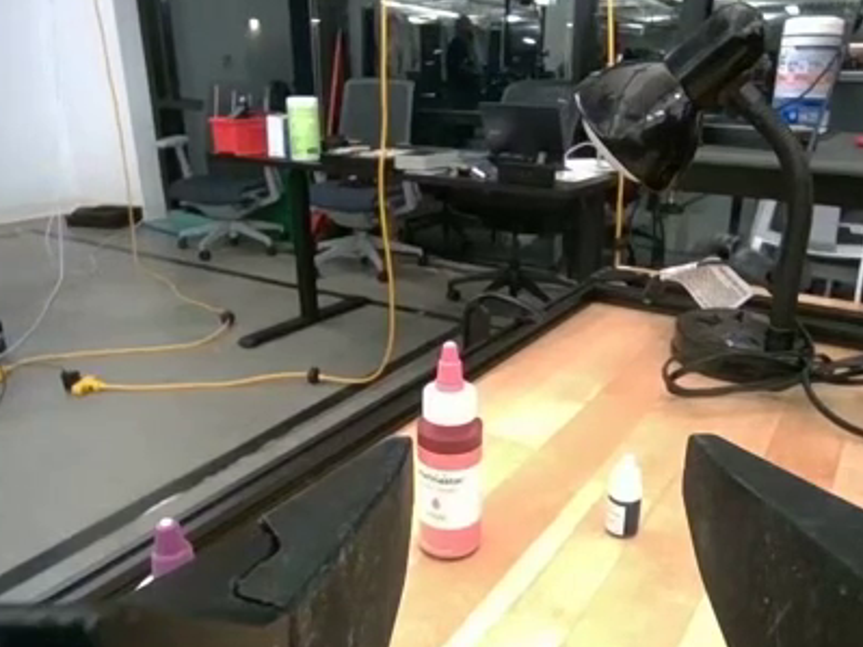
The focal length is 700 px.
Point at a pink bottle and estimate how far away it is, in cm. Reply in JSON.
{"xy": [450, 425], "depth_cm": 35.5}
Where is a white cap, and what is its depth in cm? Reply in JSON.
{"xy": [623, 487], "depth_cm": 39.6}
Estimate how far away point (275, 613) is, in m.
0.06
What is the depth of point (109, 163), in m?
4.51
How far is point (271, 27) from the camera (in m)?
4.11
